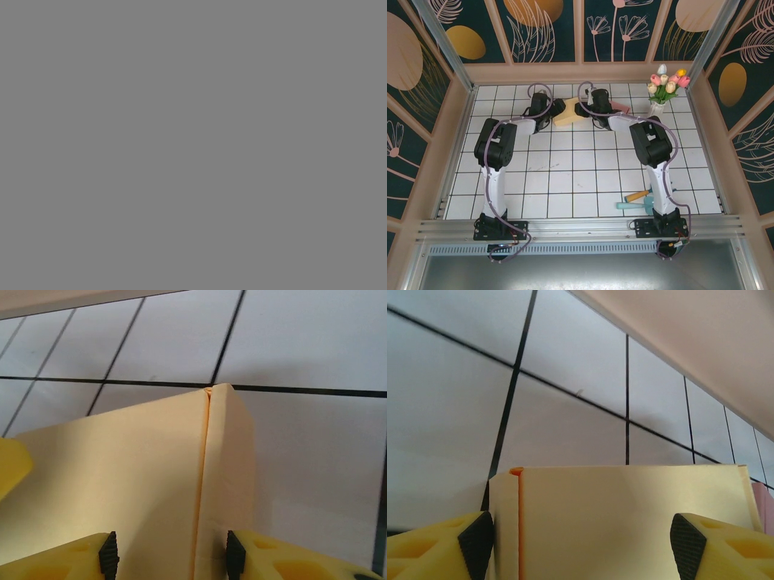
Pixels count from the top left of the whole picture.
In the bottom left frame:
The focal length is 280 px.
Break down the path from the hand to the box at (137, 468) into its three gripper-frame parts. Roughly 1.3 cm to the left, 1.3 cm up and 2.7 cm forward.
